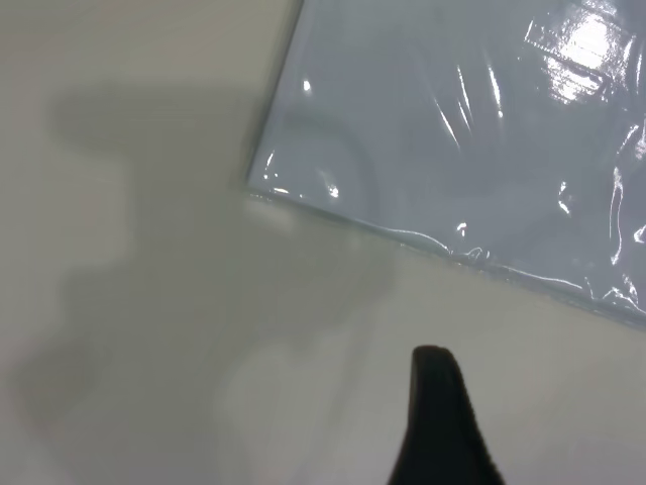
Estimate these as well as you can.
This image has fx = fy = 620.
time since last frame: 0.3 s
1. Camera-to-surface at (497, 319) range (centimeters)?
33.3 centimetres
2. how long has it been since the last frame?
0.3 s
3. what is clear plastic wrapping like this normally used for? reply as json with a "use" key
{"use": "covering and protecting an item"}
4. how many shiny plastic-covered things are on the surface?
just one
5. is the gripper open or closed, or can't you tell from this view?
can't tell, only one dark tip is in view
